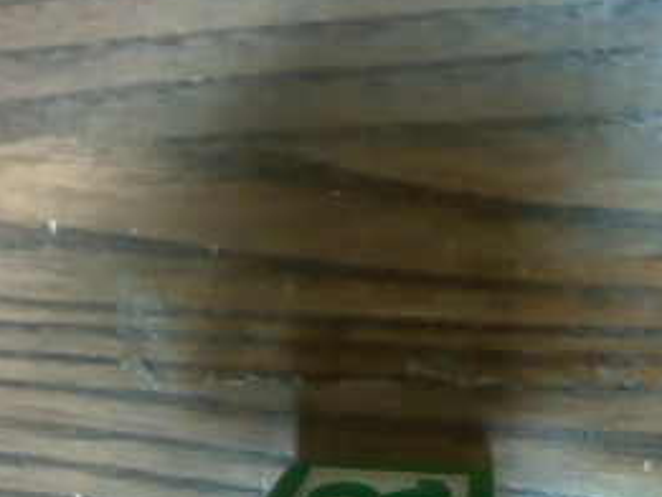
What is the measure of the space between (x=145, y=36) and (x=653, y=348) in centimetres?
8.1

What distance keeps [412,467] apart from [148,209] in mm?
52

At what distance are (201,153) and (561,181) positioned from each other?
0.161 feet

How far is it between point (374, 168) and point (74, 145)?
0.043 m

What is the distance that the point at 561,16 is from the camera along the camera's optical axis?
0.105 m

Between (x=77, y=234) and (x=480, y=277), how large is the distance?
0.058 meters

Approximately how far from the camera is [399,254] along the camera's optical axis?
0.113 meters

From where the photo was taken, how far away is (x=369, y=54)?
11.0 cm

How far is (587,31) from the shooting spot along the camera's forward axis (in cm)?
10.4

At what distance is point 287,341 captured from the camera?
11.8 cm

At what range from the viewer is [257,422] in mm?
121

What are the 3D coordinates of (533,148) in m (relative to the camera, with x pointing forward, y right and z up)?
(0.108, 0.027, 0.013)

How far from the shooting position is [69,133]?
0.120 metres

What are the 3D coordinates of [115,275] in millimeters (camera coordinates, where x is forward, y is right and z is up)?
(122, -31, -4)

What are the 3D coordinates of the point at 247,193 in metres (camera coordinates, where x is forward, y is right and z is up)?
(0.116, -0.011, 0.007)

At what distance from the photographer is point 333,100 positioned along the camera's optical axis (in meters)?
0.112

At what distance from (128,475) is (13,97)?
2.27 inches

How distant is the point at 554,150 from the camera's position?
10.7 cm
